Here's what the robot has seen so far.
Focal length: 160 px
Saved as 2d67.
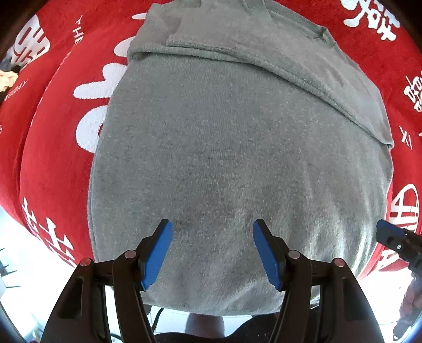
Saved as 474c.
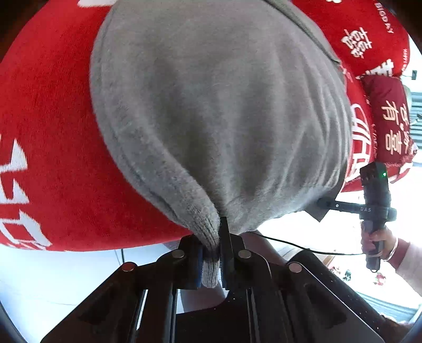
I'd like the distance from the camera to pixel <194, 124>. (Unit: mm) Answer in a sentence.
Looking through the camera, pixel <194, 124> is about 114 mm away.
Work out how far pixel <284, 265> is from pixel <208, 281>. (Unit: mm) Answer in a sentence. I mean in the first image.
The estimated distance from pixel <208, 281> to pixel <284, 265> is 83 mm.
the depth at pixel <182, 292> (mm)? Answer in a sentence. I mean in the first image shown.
The distance between the lens and pixel <182, 292> is 119 mm.
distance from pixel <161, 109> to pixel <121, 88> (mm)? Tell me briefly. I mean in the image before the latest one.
Straight-line distance, pixel <161, 109> to pixel <121, 88>: 60 mm.
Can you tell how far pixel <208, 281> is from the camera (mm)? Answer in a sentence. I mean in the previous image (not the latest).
The distance from the camera to pixel <208, 281> is 122 mm.
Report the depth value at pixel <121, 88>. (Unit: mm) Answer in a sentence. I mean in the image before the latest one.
Pixel <121, 88> appears at a camera distance of 139 mm.
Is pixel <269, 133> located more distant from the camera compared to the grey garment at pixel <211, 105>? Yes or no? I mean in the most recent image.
yes
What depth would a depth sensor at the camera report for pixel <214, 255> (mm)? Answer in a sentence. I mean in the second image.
Pixel <214, 255> is at a depth of 105 mm.
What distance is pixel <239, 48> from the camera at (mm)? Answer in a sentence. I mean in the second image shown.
Relative to the camera, pixel <239, 48> sits at a depth of 103 mm.
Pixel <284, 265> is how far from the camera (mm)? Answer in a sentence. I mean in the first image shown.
The depth of pixel <284, 265> is 65 mm.
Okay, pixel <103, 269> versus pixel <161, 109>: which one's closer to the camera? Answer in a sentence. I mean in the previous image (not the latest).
Of pixel <161, 109> and pixel <103, 269>, the one nearer the lens is pixel <103, 269>.
